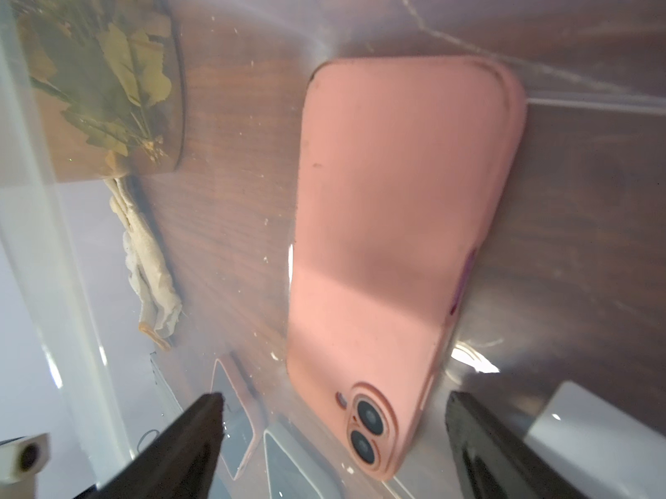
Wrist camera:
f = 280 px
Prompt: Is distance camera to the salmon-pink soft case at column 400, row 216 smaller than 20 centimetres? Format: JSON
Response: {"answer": true}

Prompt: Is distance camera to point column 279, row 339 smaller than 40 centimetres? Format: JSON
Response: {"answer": true}

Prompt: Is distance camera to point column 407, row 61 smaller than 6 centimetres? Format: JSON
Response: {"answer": false}

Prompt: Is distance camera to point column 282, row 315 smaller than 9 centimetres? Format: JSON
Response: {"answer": false}

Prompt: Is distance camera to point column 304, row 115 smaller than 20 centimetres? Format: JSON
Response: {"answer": true}

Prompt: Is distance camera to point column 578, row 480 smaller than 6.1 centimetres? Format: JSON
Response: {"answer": false}

